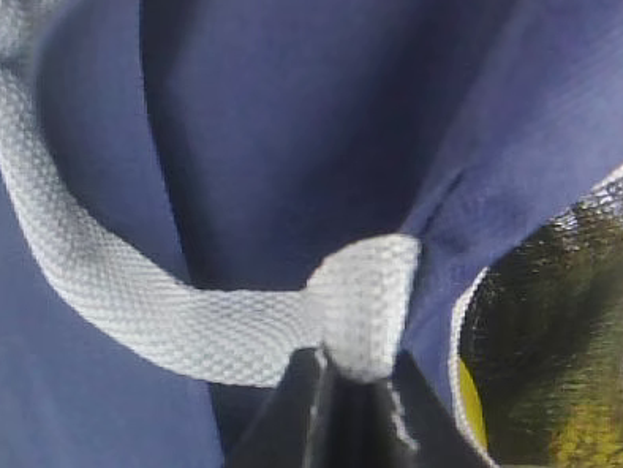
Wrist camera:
Operator: Pixel 237,462 vs pixel 340,367: is the first one farther from the camera? Answer yes or no.
Robot: no
Operator: What's the depth of pixel 378,394 in this frame, in mm? Number only.
Robot: 102
Operator: I'd like to know the distance between pixel 378,394 and pixel 302,426. Give it in mm. Number only.
Robot: 14
Operator: Checking: how far is pixel 247,451 from my camera right now, in mm? Number only.
Robot: 88
Operator: Find the depth of pixel 264,434. Give it in mm. Number only.
Robot: 91
Operator: What's the straight distance from pixel 247,451 over to pixel 332,342, in mm? Number only.
Robot: 24
